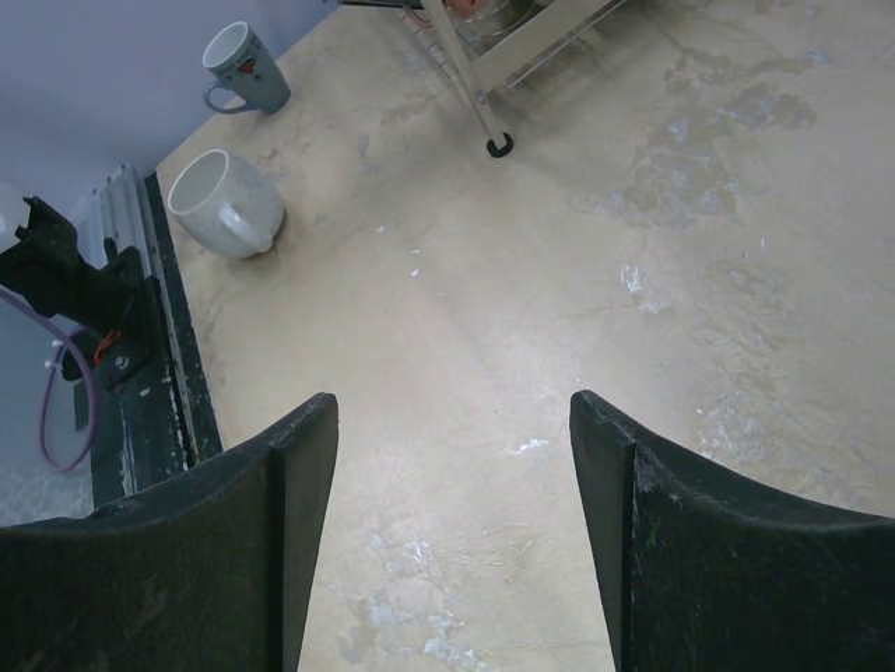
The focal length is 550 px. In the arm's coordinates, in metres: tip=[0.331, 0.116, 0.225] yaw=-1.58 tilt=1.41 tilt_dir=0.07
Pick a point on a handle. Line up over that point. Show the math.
Handle: at (259, 241)
Where the gripper would land: (613, 529)
Gap right in the image ≈ -0.288 m
Gap up in the image ≈ 0.280 m
Image right, in the arm's axes = (cos(yaw), sin(yaw)) = (cos(-1.58), sin(-1.58)) = (-0.009, -1.000)
Image up, in the arm's axes = (-sin(yaw), cos(yaw)) = (1.000, -0.009)
Move = gap right * image right + gap up * image up = -0.288 * (-0.009, -1.000) + 0.280 * (1.000, -0.009) = (0.283, 0.285) m
New position = tip + move = (0.331, 0.116) + (0.283, 0.285) = (0.614, 0.401) m
Length of the move = sqrt(0.283^2 + 0.285^2) = 0.402 m
Lined up already (within 0.02 m)? 0.402 >= 0.02, so no
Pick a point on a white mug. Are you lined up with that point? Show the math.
White mug: at (225, 202)
Where the gripper would land: (613, 529)
Gap right in the image ≈ -0.297 m
Gap up in the image ≈ 0.301 m
Image right, in the arm's axes = (cos(yaw), sin(yaw)) = (cos(-1.58), sin(-1.58)) = (-0.009, -1.000)
Image up, in the arm's axes = (-sin(yaw), cos(yaw)) = (1.000, -0.009)
Move = gap right * image right + gap up * image up = -0.297 * (-0.009, -1.000) + 0.301 * (1.000, -0.009) = (0.304, 0.294) m
New position = tip + move = (0.331, 0.116) + (0.304, 0.294) = (0.635, 0.410) m
Length of the move = sqrt(0.304^2 + 0.294^2) = 0.423 m
Lined up (within 0.02 m)? 0.423 >= 0.02, so no
